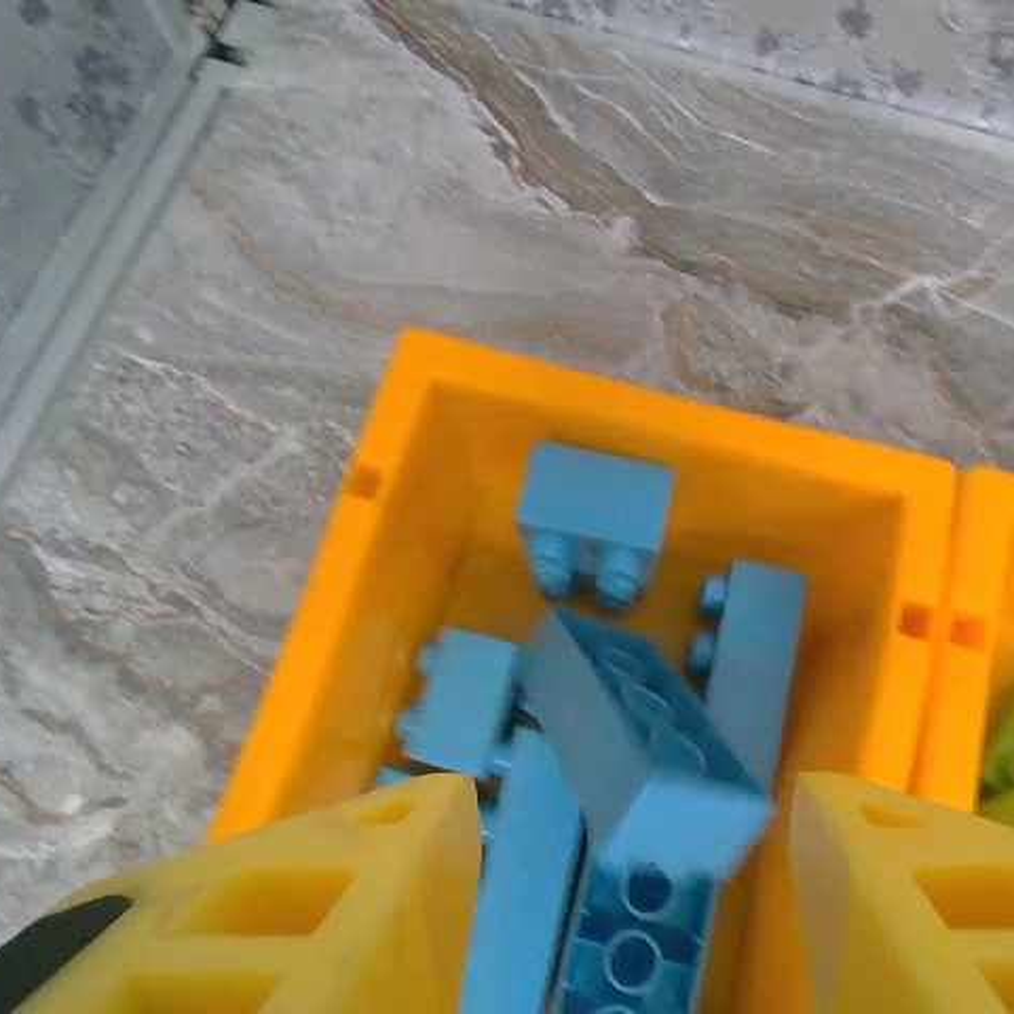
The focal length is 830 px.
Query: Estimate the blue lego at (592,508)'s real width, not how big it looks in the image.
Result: Close to 3.1 cm.
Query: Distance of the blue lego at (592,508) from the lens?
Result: It's 17.6 cm away.
